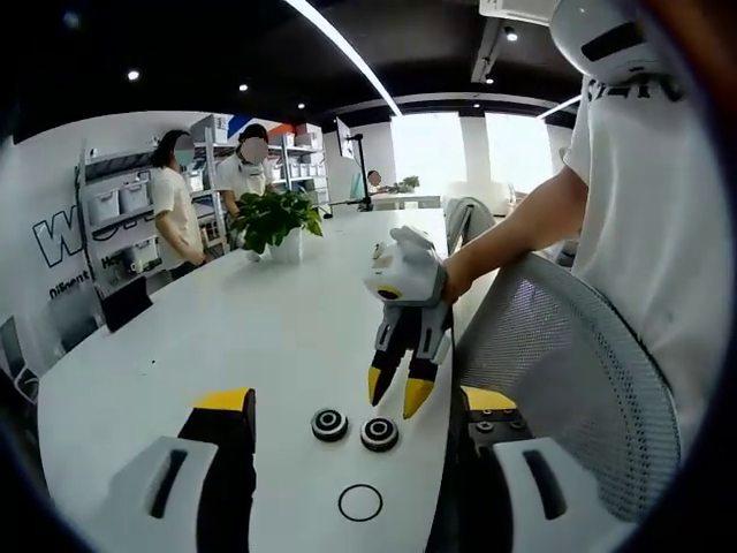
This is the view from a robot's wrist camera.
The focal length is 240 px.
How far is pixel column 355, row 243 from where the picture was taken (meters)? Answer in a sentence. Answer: Relative to the camera, pixel column 355, row 243 sits at a depth of 1.075 meters.
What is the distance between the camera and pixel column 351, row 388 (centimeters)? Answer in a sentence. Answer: The distance from the camera to pixel column 351, row 388 is 32.4 centimeters.
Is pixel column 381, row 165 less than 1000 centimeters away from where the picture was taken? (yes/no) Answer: yes
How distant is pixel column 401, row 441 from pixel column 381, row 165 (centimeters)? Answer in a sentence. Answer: distance from pixel column 381, row 165 to pixel column 401, row 441 is roughly 607.6 centimeters
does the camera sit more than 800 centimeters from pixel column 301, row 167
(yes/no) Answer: no
